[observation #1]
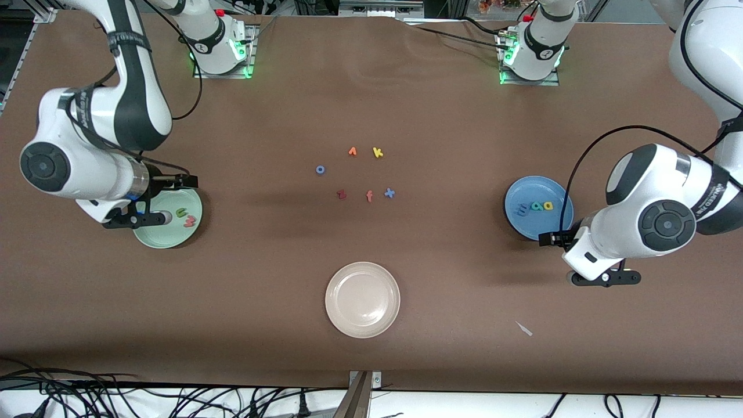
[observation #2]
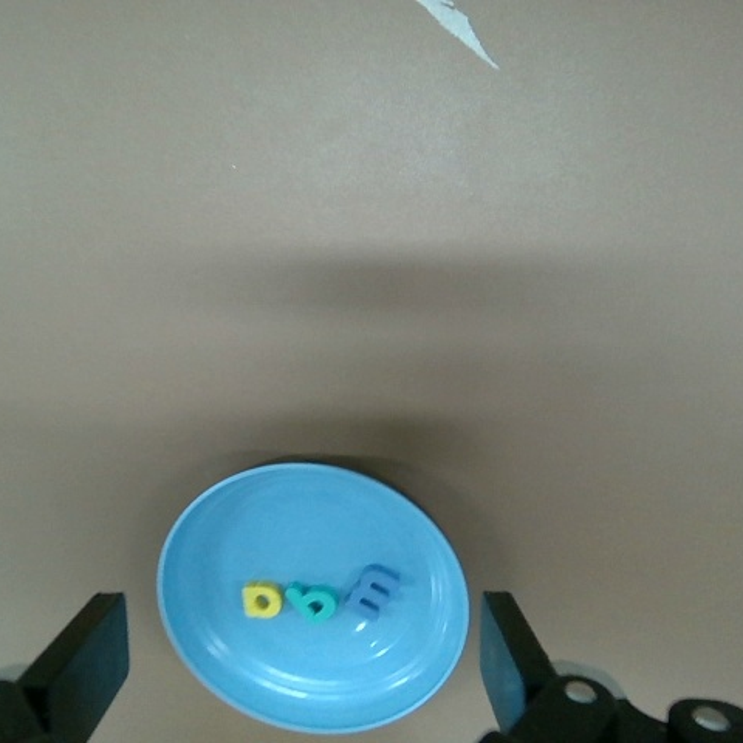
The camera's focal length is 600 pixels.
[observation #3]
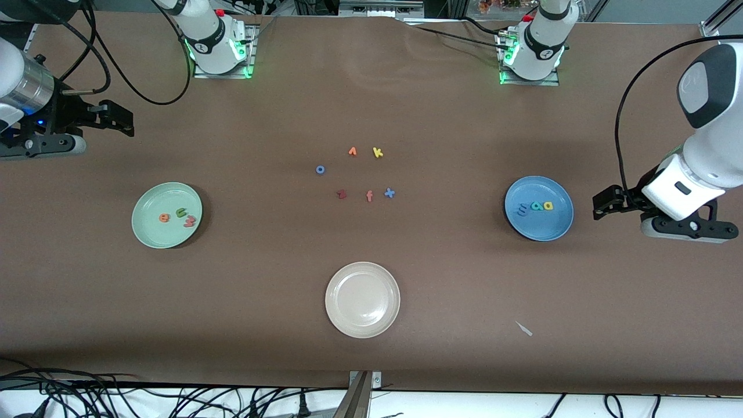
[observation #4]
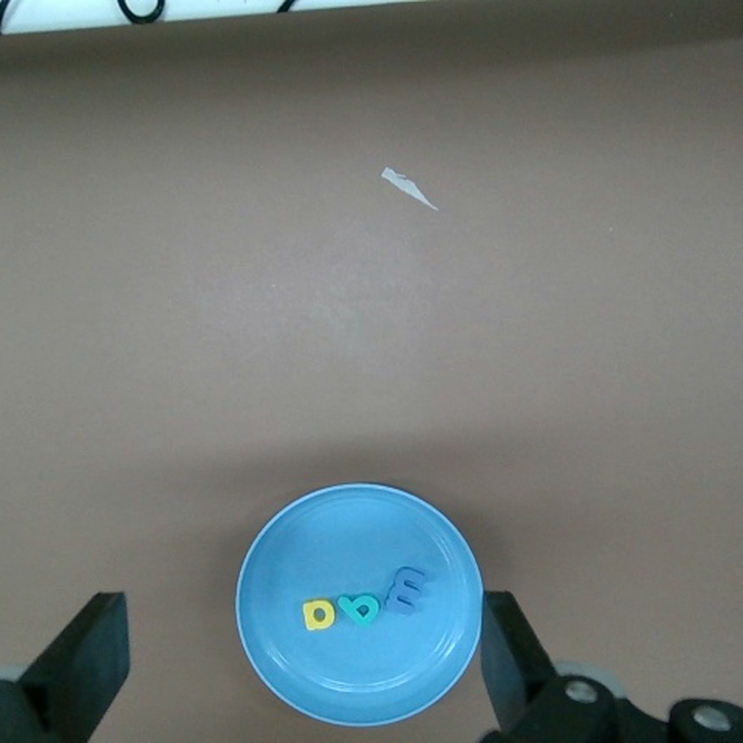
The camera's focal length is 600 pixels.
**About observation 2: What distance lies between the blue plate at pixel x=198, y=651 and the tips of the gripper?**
Estimated at 28.1 cm.

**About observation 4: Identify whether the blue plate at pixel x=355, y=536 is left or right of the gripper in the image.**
Looks like right.

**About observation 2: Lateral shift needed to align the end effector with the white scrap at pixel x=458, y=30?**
It's 6.7 cm to the right.

